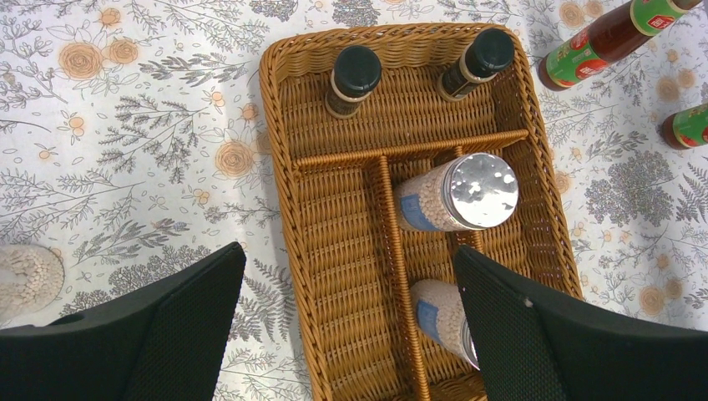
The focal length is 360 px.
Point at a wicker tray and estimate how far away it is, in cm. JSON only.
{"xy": [345, 159], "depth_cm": 34.6}
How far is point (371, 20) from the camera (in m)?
0.435
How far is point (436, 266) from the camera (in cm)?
41.2
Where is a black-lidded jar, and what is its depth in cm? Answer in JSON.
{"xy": [485, 58], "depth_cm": 32.7}
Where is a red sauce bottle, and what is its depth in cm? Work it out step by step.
Position in the image: (685, 127)
Endpoints: (682, 111), (691, 147)
Span in pixels = sqrt((691 - 682)^2 + (147 - 111)^2) = 37 px
Real span: about 5.0 cm
Distance = focal length * real span / span in pixels = 360 * 5.0 / 37 = 48.6 cm
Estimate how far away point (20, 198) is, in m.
0.342
